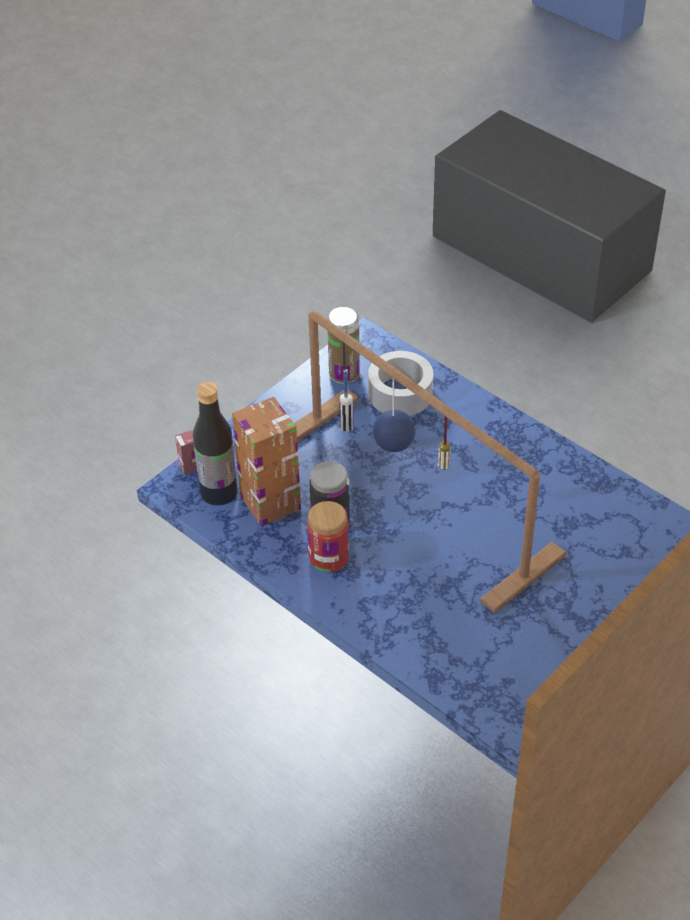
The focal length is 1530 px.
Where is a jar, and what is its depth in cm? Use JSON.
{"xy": [328, 536], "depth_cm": 227.8}
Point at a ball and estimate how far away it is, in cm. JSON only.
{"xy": [393, 430], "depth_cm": 235.4}
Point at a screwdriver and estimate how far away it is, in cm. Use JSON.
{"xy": [444, 450], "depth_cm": 229.4}
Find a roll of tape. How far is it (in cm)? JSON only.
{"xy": [402, 396], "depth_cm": 252.9}
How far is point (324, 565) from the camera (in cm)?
232.5
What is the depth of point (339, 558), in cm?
231.9
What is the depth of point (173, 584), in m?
3.139
